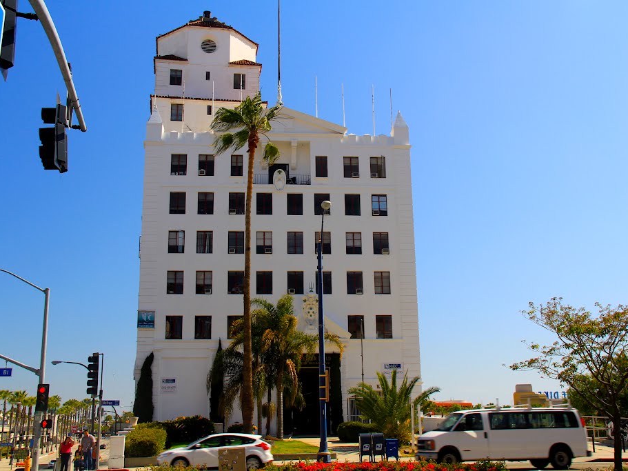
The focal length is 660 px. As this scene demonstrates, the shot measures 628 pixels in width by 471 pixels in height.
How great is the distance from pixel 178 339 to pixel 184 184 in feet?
35.9

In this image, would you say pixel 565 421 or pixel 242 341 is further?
pixel 242 341

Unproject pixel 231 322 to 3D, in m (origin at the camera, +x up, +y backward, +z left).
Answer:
(-5.84, -44.46, 5.52)

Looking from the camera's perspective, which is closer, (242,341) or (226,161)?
(242,341)

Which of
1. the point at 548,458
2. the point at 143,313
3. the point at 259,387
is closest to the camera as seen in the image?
the point at 548,458

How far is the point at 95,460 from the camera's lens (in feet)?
101

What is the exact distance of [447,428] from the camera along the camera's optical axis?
897 inches

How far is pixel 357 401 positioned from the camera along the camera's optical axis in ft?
118

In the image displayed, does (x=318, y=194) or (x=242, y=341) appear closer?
(x=242, y=341)

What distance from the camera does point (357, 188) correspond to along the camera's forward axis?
48.1 m

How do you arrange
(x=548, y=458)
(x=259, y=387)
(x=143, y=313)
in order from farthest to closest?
(x=143, y=313)
(x=259, y=387)
(x=548, y=458)

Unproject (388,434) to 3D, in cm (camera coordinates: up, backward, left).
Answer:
(-1015, -3364, -379)

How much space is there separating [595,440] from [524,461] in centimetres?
1170

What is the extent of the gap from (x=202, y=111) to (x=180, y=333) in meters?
19.9

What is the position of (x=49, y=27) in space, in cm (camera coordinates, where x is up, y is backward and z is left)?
(267, -850, 340)

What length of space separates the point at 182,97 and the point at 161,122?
6.90m

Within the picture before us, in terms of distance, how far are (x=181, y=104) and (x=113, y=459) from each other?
112 ft

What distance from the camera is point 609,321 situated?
73.4 ft

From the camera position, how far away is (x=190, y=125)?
54.2 m

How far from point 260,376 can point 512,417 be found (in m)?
16.7

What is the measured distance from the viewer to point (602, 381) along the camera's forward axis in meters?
21.7

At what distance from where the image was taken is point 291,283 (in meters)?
45.7

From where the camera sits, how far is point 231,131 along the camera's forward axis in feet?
160
